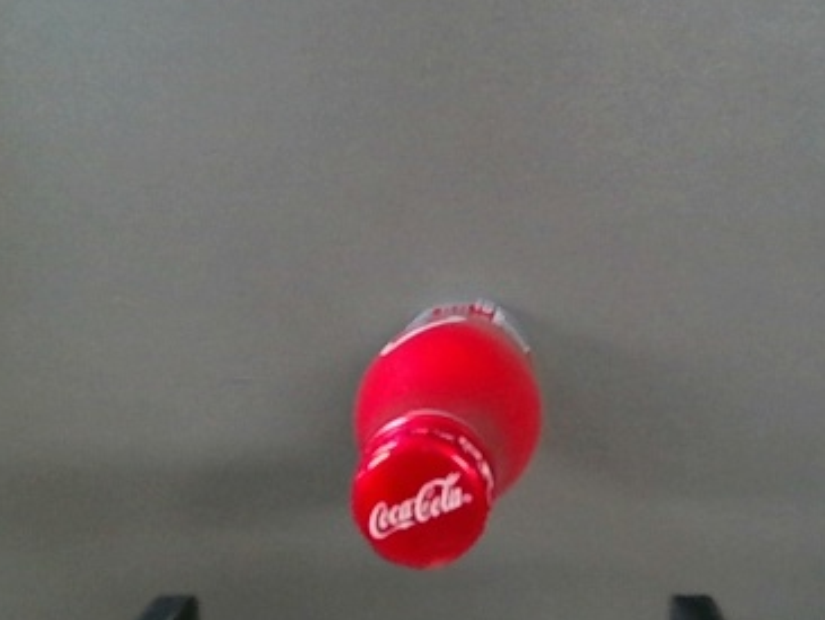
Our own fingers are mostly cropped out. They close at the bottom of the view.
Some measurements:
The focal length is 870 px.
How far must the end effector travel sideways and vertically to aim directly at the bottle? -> right 0.3 cm, up 2.9 cm
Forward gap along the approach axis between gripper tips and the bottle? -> approx. 4.1 cm
